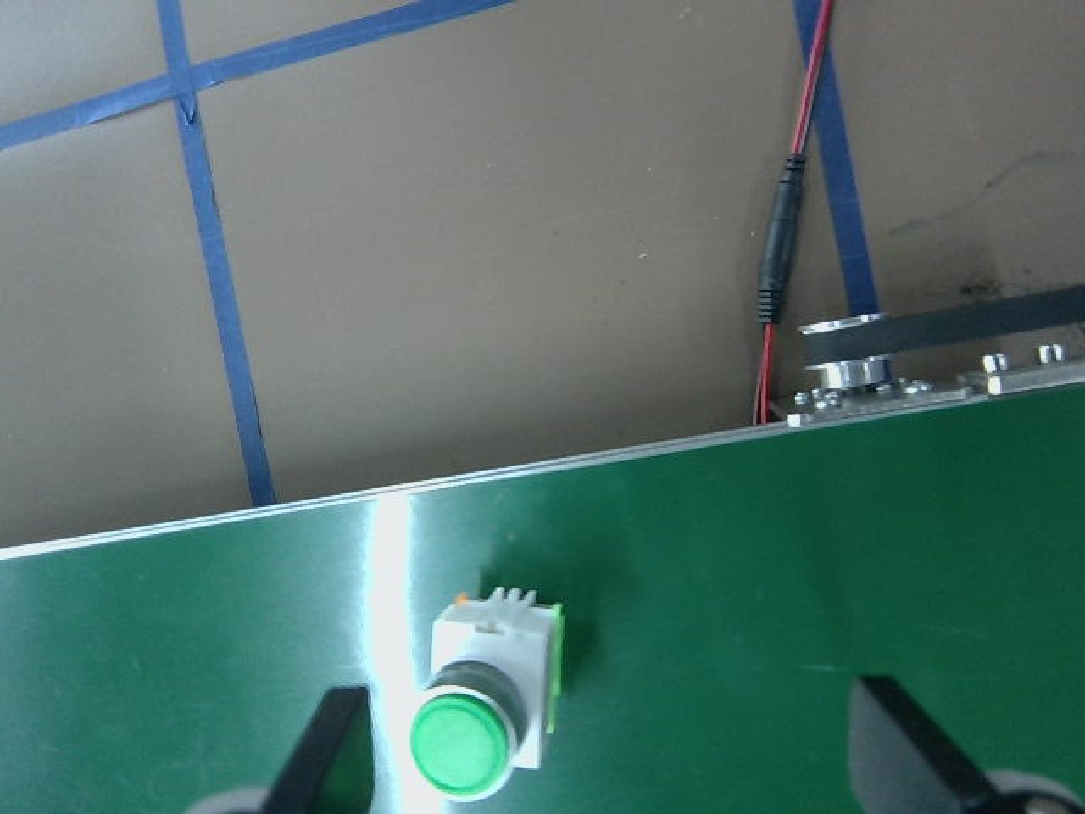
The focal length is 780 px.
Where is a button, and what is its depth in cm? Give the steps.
Location: (489, 711)
Edge pixels: (411, 744), (511, 744)
Apparent size = 511 - 411 = 100 px
Real size ~ 2.7 cm
Depth = focal length * real size / apparent size = 780 * 2.7 / 100 = 21.1 cm
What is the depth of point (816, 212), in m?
0.283
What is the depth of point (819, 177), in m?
0.282
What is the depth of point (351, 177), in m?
0.310
